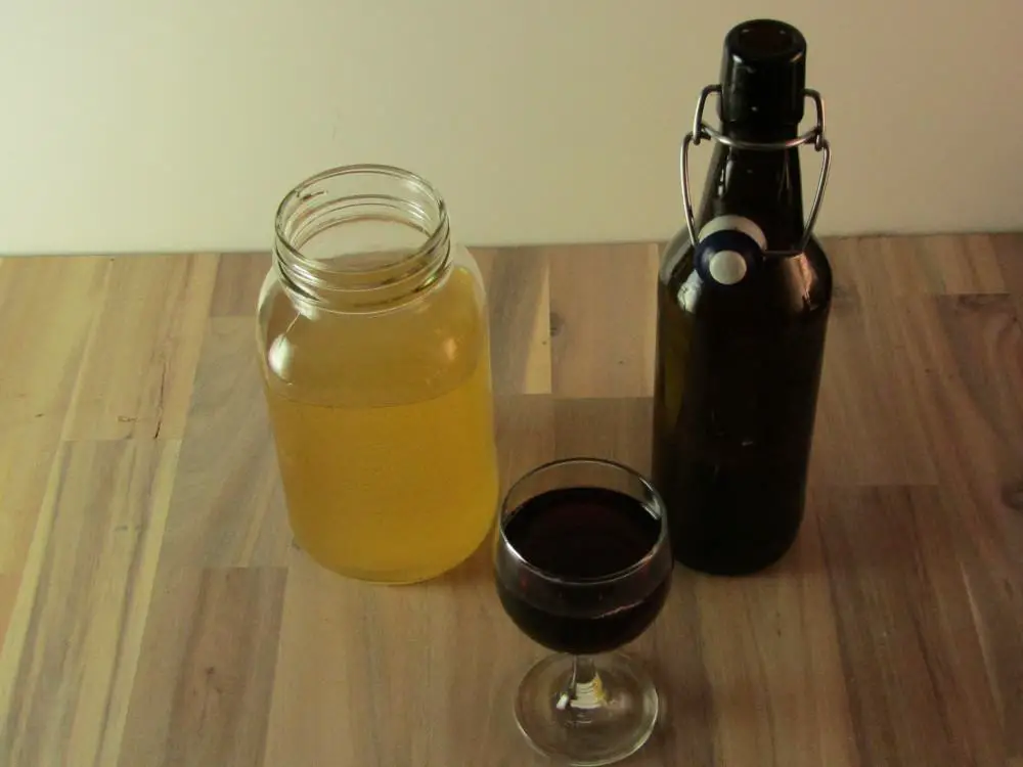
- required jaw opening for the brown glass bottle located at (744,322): 65 millimeters
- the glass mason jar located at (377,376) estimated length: 171 millimeters
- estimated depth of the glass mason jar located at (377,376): 791 millimeters
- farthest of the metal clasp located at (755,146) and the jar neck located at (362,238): The jar neck
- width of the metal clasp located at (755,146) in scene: 55 millimeters
